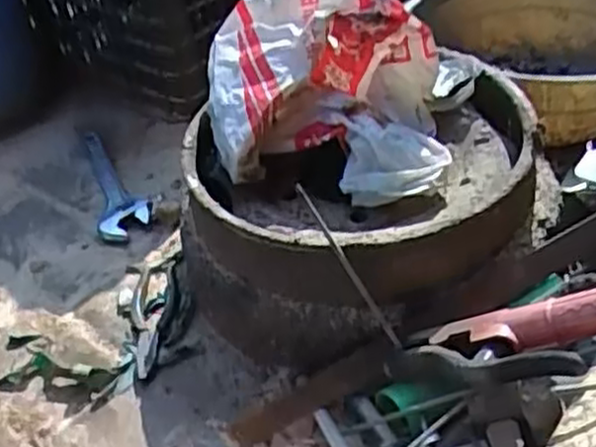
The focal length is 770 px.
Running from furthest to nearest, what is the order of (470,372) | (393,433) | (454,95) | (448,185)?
(454,95)
(448,185)
(393,433)
(470,372)

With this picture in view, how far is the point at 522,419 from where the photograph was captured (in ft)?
2.150

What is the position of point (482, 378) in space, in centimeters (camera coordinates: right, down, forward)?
(15.2, 12.7, 63.2)

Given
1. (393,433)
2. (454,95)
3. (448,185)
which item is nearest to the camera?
(393,433)

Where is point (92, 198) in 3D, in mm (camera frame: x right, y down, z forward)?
(-305, -37, 1155)

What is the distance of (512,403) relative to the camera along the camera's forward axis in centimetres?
64.6

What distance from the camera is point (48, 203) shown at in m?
1.190

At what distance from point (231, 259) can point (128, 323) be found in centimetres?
18.3

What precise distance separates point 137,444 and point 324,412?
196 mm

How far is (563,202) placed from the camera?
876 millimetres

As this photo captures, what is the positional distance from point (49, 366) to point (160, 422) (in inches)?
6.32

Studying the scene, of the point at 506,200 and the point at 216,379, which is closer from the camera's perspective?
the point at 506,200

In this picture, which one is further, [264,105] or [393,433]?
[264,105]

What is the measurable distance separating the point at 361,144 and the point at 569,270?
0.834ft

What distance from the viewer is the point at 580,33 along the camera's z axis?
1.214 m

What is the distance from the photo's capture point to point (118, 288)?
96.8 cm

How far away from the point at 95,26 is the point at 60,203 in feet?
1.490

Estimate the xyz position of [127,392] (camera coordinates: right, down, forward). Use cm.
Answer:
(-18.3, 18.2, 84.1)

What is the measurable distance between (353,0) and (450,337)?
1.304 ft

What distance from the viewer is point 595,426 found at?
0.539 m

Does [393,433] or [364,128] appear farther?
[364,128]

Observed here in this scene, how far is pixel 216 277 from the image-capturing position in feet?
2.779

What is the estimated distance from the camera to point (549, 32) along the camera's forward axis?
1235 mm
